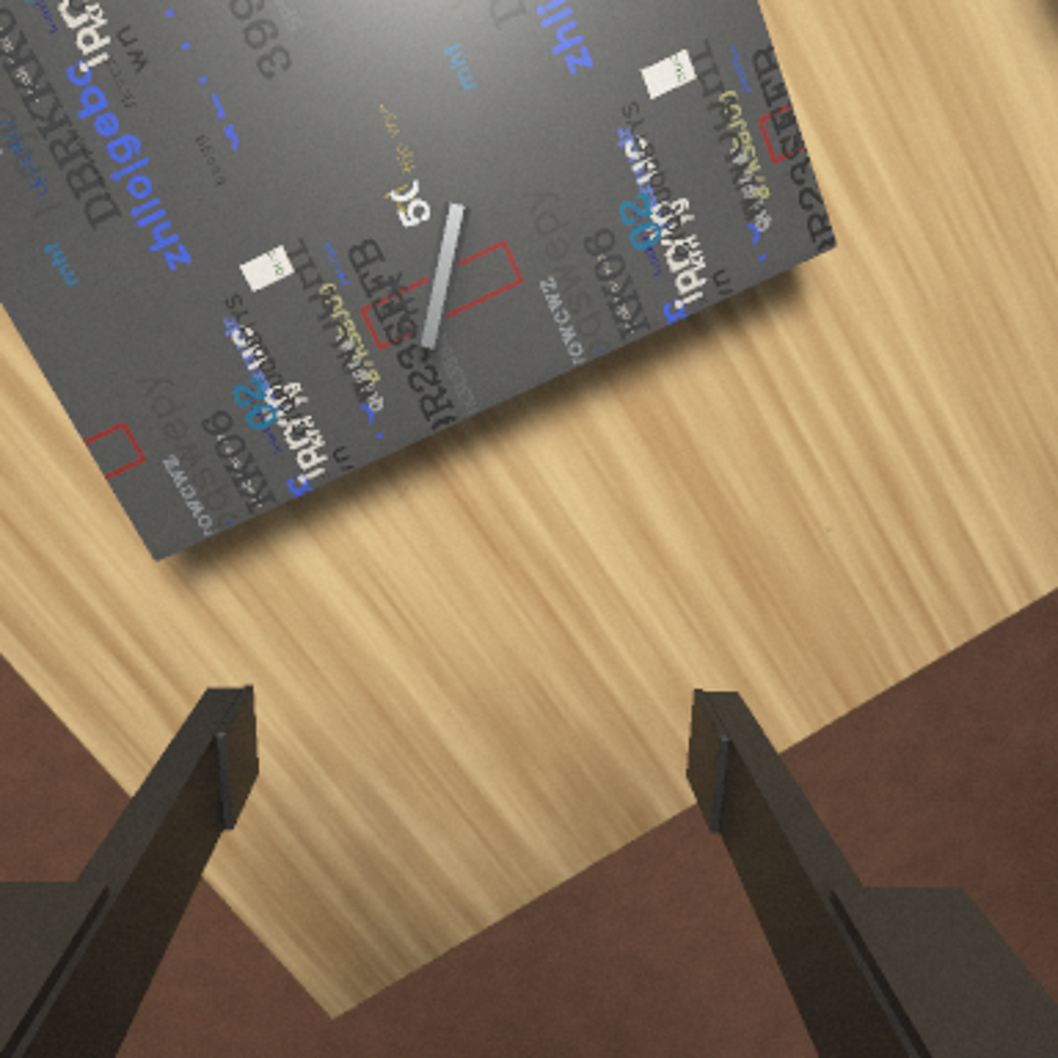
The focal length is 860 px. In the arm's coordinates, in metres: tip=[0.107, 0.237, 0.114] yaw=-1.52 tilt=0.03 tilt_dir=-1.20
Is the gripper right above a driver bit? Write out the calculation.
Driver bit: pixel (442, 274)
Where the gripper would land: (464, 557)
Gap right in the picture ≈ -0.007 m
Gap up in the picture ≈ 0.087 m
Picture right, in the arm's axes = (cos(yaw), sin(yaw)) = (cos(-1.52), sin(-1.52)) = (0.051, -0.999)
Picture up, in the arm's axes = (-sin(yaw), cos(yaw)) = (0.999, 0.051)
Move = gap right × picture right + gap up × picture up = -0.007 × (0.051, -0.999) + 0.087 × (0.999, 0.051) = (0.087, 0.011) m
New position = tip + move = (0.107, 0.237) + (0.087, 0.011) = (0.194, 0.248) m
Length of the move = √(0.087² + 0.011²) = 0.088 m
Lined up (within 0.02 m)? 0.088 ≥ 0.02, so no
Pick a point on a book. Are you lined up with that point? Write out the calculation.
Book: pixel (309, 199)
Where the gripper would land: (464, 557)
Gap right in the picture ≈ -0.042 m
Gap up in the picture ≈ 0.106 m
Picture right, in the arm's axes = (cos(yaw), sin(yaw)) = (cos(-1.52), sin(-1.52)) = (0.051, -0.999)
Picture up, in the arm's axes = (-sin(yaw), cos(yaw)) = (0.999, 0.051)
Move = gap right × picture right + gap up × picture up = -0.042 × (0.051, -0.999) + 0.106 × (0.999, 0.051) = (0.104, 0.047) m
New position = tip + move = (0.107, 0.237) + (0.104, 0.047) = (0.211, 0.284) m
Length of the move = √(0.104² + 0.047²) = 0.114 m
Lined up (within 0.02 m)? 0.114 ≥ 0.02, so no
